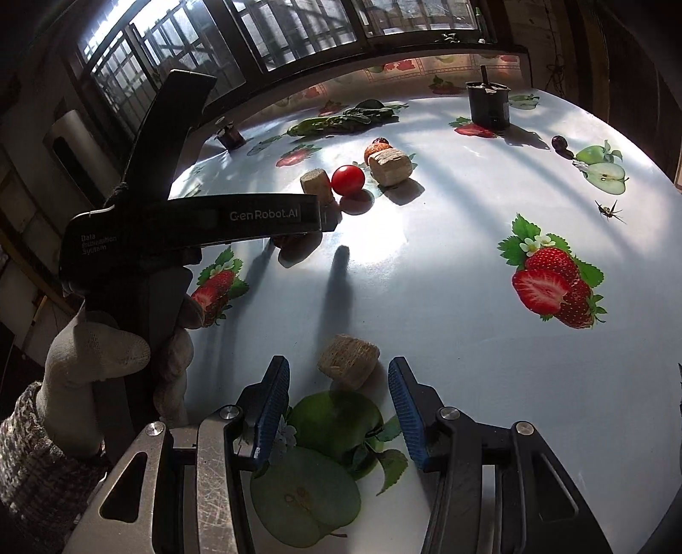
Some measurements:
What's the z-distance of the surface at [372, 304] from the camera? Write numbers in words.
Sixteen centimetres.
What's the z-distance of the small beige chunk at [348, 360] from the camera? Write numbers in words.
Twelve centimetres.
What's the z-distance of the surface at [444, 136] from the camera? Write numbers in words.
Twenty-six centimetres.
What's the z-distance of the surface at [128, 280] from the camera? Write numbers in words.
Eight centimetres.
What's the z-distance of the surface at [272, 105] from the camera? Write numbers in words.
Fifty-seven centimetres.
What's the z-distance of the surface at [392, 264] from the camera? Write numbers in words.
Seventeen centimetres.
camera to the surface at [507, 178] distance pls
Write numbers in words.
Eighteen centimetres.
